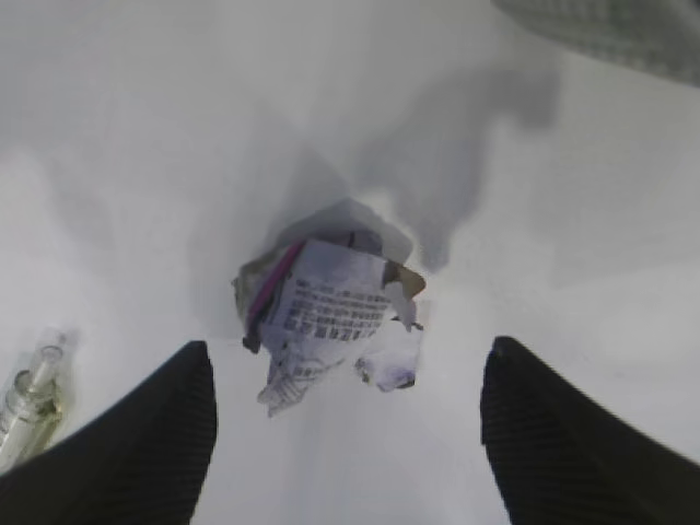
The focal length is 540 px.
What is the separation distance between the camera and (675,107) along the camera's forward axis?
0.473 feet

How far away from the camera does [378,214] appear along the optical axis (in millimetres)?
148

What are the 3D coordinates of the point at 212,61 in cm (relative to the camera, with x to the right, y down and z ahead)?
(-3.4, -4.4, 13.3)

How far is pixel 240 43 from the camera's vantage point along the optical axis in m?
0.132

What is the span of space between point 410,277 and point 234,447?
8.0 centimetres

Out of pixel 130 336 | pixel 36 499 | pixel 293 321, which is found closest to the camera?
pixel 36 499

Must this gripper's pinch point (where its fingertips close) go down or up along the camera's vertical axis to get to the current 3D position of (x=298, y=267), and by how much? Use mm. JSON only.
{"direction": "up", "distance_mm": 19}

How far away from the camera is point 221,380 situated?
16.0 centimetres

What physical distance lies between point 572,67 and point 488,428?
3.62 inches

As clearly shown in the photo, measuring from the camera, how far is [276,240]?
0.148 metres

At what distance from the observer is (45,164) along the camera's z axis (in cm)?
13.7

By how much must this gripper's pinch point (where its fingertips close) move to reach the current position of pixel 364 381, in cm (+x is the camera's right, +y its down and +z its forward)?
(0.5, 1.7, 4.3)

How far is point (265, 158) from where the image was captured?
141 millimetres

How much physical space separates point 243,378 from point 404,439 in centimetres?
5.5

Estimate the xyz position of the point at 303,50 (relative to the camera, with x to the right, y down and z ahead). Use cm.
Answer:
(-1.2, -4.7, 13.3)

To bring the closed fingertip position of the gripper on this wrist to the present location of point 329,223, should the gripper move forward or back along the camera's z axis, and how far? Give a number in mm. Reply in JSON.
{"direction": "forward", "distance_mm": 27}

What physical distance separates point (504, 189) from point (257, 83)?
72 millimetres

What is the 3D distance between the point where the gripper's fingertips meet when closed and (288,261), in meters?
0.027

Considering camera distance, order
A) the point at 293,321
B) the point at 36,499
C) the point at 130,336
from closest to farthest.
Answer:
the point at 36,499 < the point at 293,321 < the point at 130,336

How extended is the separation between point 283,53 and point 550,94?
0.228ft

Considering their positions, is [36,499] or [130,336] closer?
[36,499]

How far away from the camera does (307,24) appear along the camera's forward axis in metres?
0.131

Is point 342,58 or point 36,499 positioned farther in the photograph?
point 342,58

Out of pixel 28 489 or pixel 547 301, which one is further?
pixel 547 301

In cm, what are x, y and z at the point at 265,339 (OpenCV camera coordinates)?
(-2.2, 2.4, 13.3)

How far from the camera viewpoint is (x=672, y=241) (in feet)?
0.513

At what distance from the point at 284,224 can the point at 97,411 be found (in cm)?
8.1
